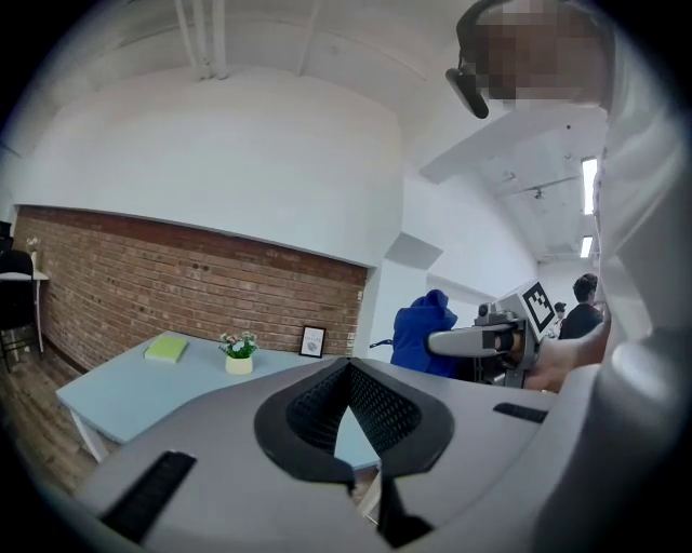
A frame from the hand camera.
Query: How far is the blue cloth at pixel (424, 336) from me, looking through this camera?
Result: 0.162 meters.
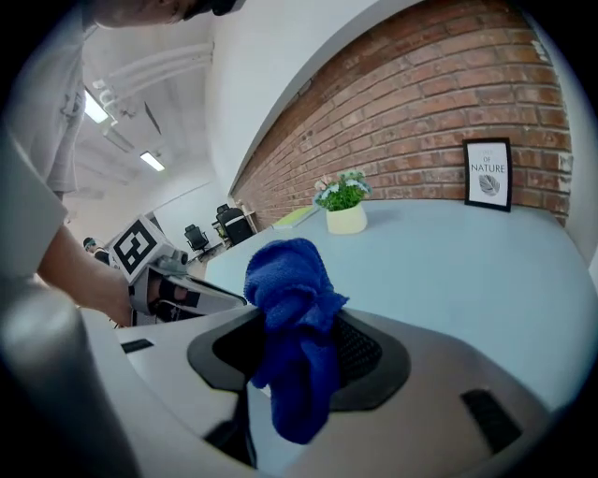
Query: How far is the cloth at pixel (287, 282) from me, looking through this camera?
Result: 0.090 meters.
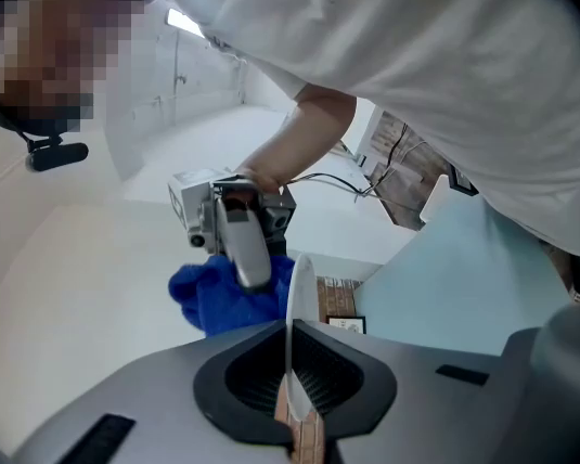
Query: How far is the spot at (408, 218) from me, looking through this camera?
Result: 1.439 meters.
